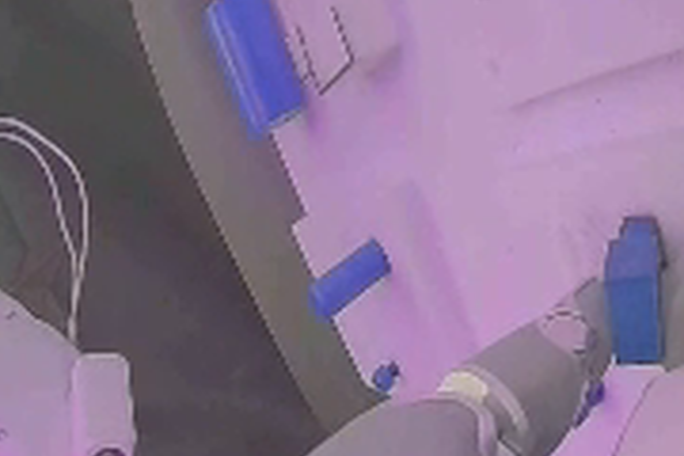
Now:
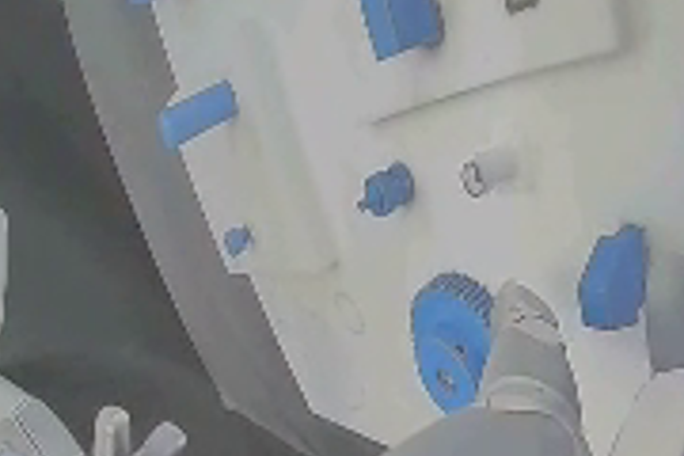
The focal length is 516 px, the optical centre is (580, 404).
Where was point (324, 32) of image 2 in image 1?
[507, 233]
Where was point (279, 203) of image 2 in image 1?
[441, 367]
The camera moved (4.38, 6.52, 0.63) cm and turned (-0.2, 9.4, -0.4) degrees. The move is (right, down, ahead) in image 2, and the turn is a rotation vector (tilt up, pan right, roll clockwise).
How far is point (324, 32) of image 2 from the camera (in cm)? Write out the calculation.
Match in image 1: (507, 233)
Lens distortion: too large to triangulate
Depth: about 16.6 cm
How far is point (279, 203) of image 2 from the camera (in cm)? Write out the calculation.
Match in image 1: (441, 367)
Lens distortion: too large to triangulate
Depth: about 22.8 cm
